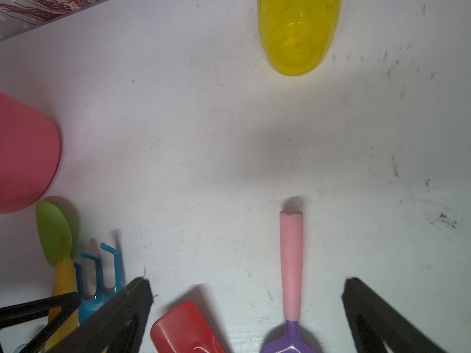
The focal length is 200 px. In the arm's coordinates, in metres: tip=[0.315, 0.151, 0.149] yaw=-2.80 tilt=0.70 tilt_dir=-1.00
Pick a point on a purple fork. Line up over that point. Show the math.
Purple fork: at (290, 262)
Spot straight below the gripper: (271, 248)
Gap right in the image ≈ 0.022 m
Gap up in the image ≈ -0.010 m
Image right, in the arm's axes = (cos(yaw), sin(yaw)) = (cos(-2.80), sin(-2.80)) = (-0.942, -0.335)
Image up, in the arm's axes = (-sin(yaw), cos(yaw)) = (0.335, -0.942)
Move = gap right × image right + gap up × image up = 0.022 × (-0.942, -0.335) + (-0.010) × (0.335, -0.942) = (-0.024, 0.002) m
Goal = tip + move = (0.315, 0.151) + (-0.024, 0.002) = (0.291, 0.153) m
Distance to move = √((-0.024)² + 0.002²) = 0.024 m
Lined up before the move (within 0.02 m)? 0.024 ≥ 0.02, so no
